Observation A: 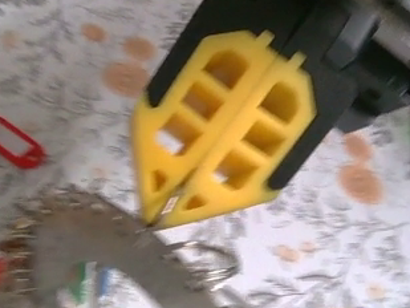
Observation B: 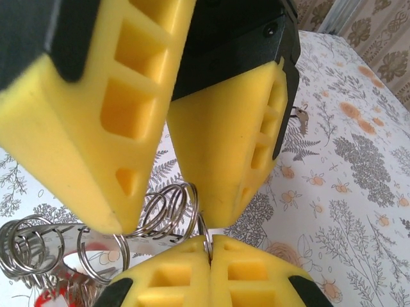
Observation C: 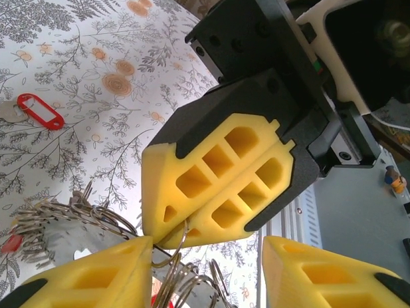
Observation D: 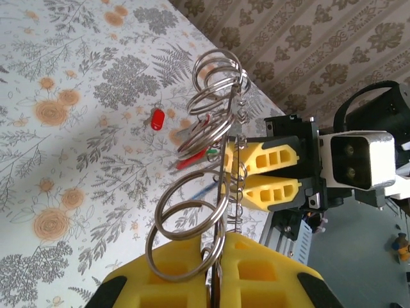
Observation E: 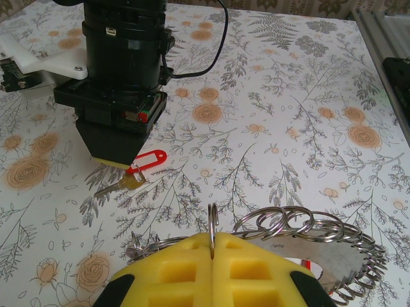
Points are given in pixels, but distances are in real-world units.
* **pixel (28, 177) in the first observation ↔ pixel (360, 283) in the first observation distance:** 22.8 cm
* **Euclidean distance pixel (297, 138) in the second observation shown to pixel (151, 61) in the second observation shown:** 35.0 cm
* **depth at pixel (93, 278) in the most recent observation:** 20.7 cm
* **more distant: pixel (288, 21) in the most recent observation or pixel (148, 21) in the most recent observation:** Pixel (288, 21) in the most recent observation
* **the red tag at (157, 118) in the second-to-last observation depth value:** 48.6 cm
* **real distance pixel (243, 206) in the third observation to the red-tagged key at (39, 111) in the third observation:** 25.7 cm
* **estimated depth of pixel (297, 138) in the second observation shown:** 37.2 cm
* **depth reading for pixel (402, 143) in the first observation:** 46.6 cm
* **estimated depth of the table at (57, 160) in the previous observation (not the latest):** 36.5 cm
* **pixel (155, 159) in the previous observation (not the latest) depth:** 45.4 cm
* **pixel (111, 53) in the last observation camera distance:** 17.4 cm
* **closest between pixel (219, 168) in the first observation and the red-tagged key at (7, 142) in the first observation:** Pixel (219, 168) in the first observation
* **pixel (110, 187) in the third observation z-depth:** 26.9 cm
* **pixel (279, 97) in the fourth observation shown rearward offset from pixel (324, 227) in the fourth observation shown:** 16.4 cm
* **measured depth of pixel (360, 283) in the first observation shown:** 35.0 cm
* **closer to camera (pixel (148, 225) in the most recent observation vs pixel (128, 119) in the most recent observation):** Pixel (128, 119) in the most recent observation
